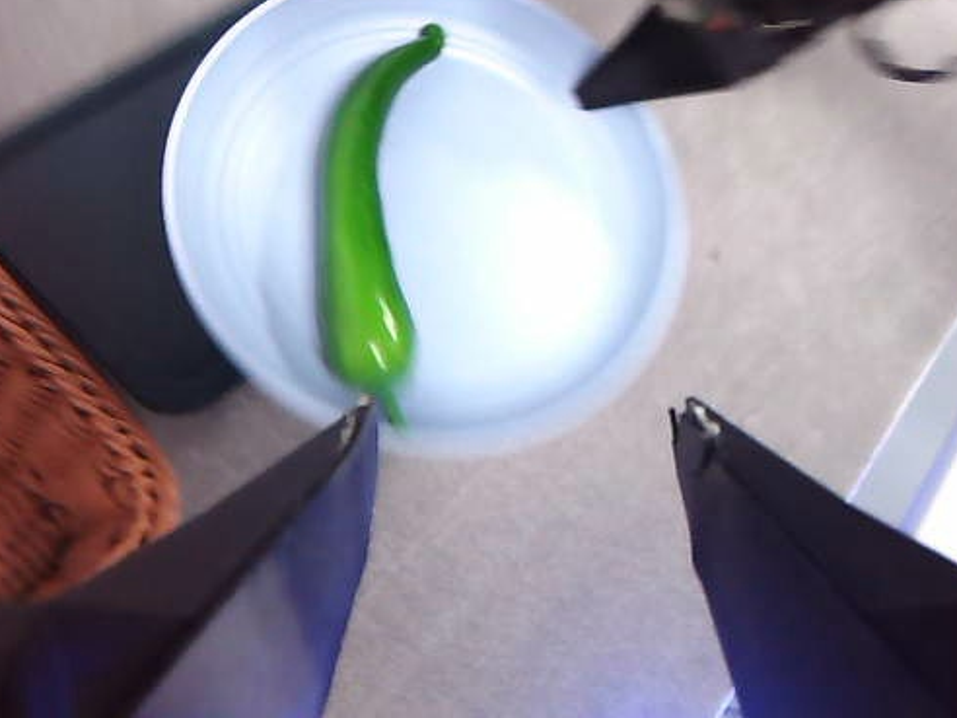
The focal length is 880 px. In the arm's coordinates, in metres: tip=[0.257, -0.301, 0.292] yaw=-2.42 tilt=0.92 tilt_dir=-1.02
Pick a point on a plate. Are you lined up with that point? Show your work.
Plate: pixel (535, 232)
Spot straight below the gripper: (385, 680)
Gap right in the image ≈ 0.053 m
Gap up in the image ≈ 0.189 m
Image right, in the arm's axes = (cos(yaw), sin(yaw)) = (cos(-2.42), sin(-2.42)) = (-0.751, -0.661)
Image up, in the arm's axes = (-sin(yaw), cos(yaw)) = (0.661, -0.751)
Move = gap right · image right + gap up · image up = 0.053 · (-0.751, -0.661) + 0.189 · (0.661, -0.751) = (0.085, -0.177) m
Target = tip + move = (0.257, -0.301) + (0.085, -0.177) = (0.342, -0.478) m
Length of the move = √(0.085² + (-0.177)²) = 0.196 m
Lined up (within 0.02 m)? 0.196 ≥ 0.02, so no
